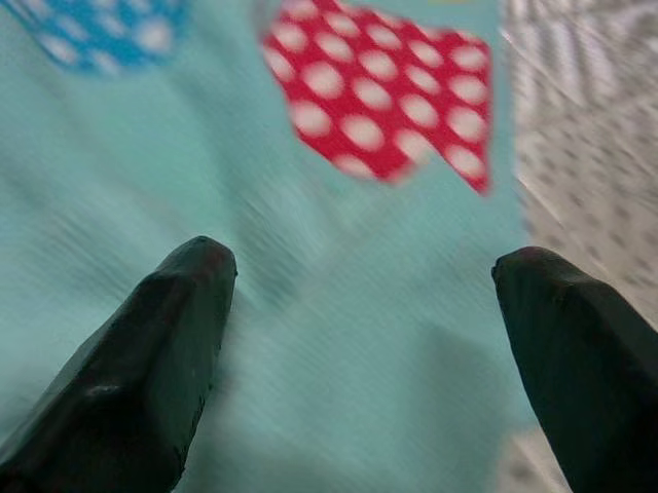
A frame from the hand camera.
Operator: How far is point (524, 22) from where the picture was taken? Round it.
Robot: 0.33 m.
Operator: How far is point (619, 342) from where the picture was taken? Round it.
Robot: 0.06 m.
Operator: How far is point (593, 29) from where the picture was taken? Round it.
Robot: 0.36 m.
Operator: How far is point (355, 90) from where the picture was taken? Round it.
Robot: 0.23 m.
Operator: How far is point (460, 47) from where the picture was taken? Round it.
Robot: 0.27 m.
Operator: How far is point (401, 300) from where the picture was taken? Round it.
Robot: 0.14 m.
